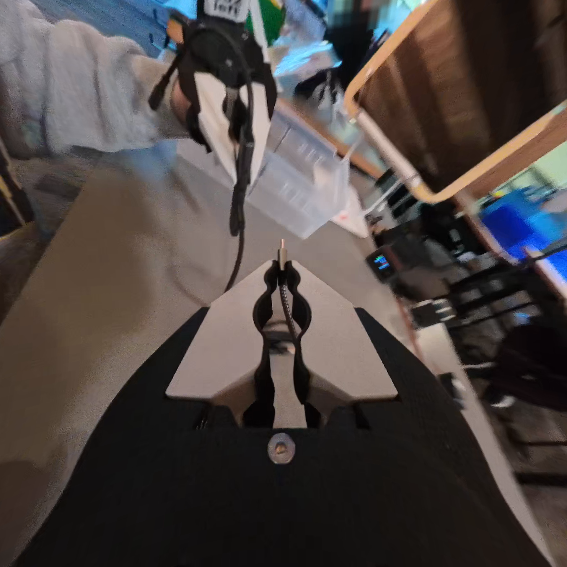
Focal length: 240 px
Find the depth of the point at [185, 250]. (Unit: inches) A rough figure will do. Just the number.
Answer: 12
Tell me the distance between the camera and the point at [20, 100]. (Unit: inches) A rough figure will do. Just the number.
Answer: 10
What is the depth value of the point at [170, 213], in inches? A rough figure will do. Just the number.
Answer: 13
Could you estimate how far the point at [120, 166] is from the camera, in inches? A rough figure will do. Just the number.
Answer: 13
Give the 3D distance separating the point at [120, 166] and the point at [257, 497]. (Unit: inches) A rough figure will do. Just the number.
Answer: 16
